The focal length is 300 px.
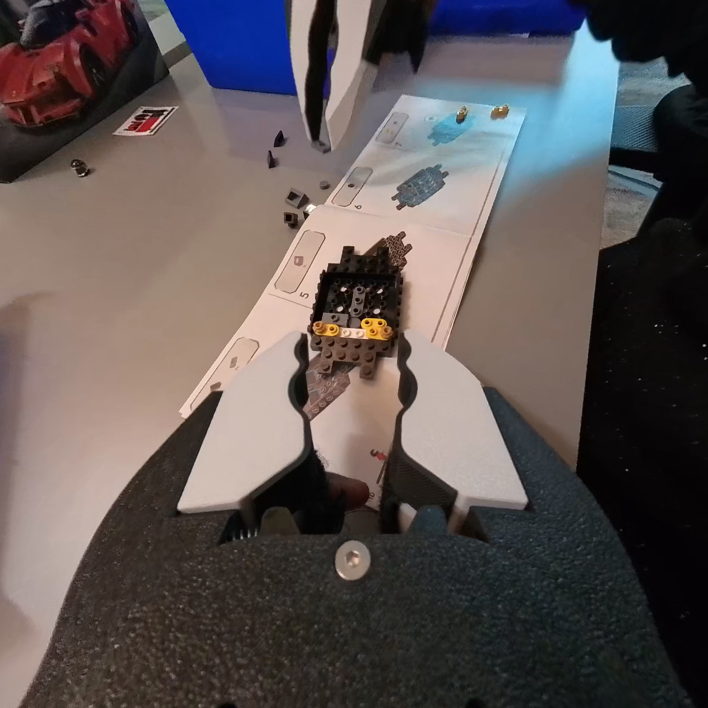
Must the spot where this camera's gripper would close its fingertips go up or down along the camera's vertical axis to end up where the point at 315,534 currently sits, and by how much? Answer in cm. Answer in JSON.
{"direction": "down", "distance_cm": 9.0}

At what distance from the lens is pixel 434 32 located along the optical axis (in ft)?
1.299

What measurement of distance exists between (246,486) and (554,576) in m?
0.061

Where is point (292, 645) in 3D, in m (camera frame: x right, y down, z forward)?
(-0.008, 0.040, 0.041)

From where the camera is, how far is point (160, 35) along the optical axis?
49.8 centimetres

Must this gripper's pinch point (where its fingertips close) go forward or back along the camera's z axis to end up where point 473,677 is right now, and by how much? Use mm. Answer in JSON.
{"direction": "back", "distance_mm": 106}

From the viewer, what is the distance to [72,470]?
162mm

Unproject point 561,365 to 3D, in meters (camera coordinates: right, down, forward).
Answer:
(0.115, 0.007, 0.165)

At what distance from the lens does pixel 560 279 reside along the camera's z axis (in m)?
0.192

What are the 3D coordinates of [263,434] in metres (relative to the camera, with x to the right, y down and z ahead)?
(-0.024, 0.021, 0.078)

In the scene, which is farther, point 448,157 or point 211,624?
point 448,157

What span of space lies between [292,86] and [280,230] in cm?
23.2

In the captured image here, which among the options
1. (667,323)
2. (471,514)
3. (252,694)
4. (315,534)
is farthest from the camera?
(667,323)

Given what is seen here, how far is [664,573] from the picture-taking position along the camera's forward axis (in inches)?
4.63

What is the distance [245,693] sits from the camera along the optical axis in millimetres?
38

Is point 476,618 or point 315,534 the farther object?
point 315,534

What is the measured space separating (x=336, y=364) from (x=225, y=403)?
9.3 centimetres

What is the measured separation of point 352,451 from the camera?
0.502 feet

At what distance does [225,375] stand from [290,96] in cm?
36.3

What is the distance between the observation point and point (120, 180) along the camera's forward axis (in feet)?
0.973

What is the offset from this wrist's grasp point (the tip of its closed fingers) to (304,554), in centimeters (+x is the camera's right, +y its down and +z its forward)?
(-0.8, 4.3, -9.4)

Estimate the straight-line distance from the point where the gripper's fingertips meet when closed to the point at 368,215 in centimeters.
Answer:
13.5

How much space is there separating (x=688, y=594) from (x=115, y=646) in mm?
184

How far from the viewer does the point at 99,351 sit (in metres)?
0.198

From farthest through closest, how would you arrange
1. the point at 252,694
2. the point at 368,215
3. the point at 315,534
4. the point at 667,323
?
the point at 368,215, the point at 667,323, the point at 315,534, the point at 252,694

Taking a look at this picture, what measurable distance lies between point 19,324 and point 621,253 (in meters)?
0.434

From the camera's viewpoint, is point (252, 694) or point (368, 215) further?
point (368, 215)
